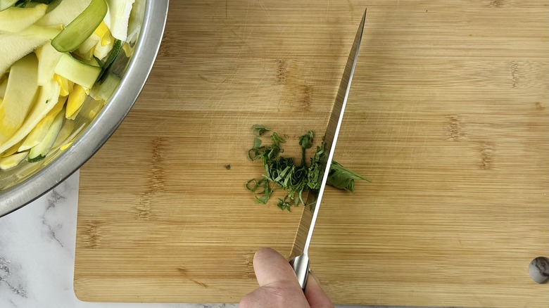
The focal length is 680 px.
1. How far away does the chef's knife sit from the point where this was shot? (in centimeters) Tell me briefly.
51.5 centimetres.
